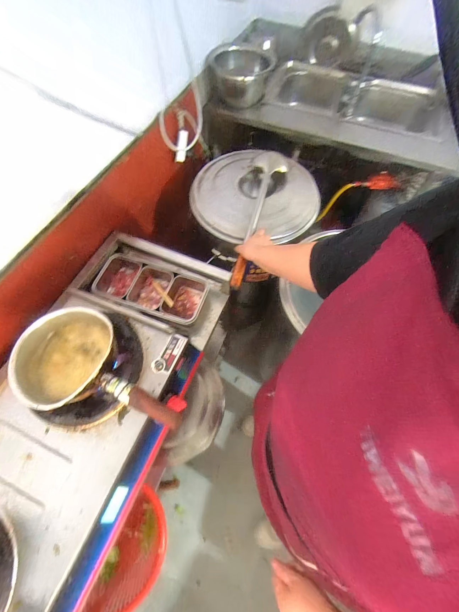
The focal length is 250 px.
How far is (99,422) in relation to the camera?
0.529 m

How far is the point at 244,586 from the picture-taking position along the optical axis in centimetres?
110.4

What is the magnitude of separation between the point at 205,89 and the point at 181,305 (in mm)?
800

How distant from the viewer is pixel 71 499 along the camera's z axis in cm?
48.0

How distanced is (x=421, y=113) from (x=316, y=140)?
39.3 centimetres

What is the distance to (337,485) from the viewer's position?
7.76 inches

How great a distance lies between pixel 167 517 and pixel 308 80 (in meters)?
2.138

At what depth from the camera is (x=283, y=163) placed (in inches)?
32.67

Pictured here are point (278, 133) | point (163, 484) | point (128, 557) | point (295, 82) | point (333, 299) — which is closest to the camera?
point (333, 299)

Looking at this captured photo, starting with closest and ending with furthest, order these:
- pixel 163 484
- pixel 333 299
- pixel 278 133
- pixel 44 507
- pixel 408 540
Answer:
pixel 408 540 → pixel 333 299 → pixel 44 507 → pixel 163 484 → pixel 278 133

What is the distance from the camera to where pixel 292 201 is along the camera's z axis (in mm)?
835

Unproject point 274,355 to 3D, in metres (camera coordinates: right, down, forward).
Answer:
(0.181, 0.201, 1.019)

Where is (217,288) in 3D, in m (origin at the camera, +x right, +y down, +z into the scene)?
(-0.041, -0.058, 0.836)

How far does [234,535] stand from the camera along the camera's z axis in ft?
3.541

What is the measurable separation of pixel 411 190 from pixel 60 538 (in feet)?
5.330

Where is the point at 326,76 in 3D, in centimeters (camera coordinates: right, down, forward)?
(46.3, -110.2, 120.3)

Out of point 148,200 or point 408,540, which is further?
point 148,200

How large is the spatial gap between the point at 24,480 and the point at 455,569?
660mm

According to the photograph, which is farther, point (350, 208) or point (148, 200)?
point (350, 208)

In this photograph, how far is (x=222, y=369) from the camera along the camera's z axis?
53.68 inches

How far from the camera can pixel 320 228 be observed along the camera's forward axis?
1.348 m

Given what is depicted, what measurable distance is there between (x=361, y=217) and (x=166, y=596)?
1895mm

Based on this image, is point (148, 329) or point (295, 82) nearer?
point (148, 329)
